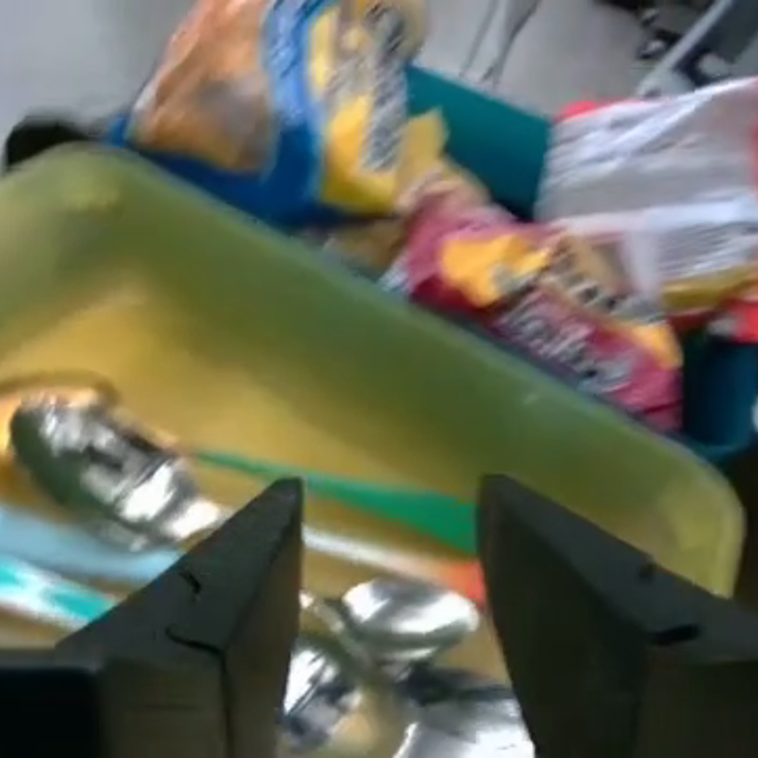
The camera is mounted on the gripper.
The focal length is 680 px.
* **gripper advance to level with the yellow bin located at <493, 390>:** 11.1cm
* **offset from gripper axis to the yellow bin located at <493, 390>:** right 4.2cm and down 2.2cm
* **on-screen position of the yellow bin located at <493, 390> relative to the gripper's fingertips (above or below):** above
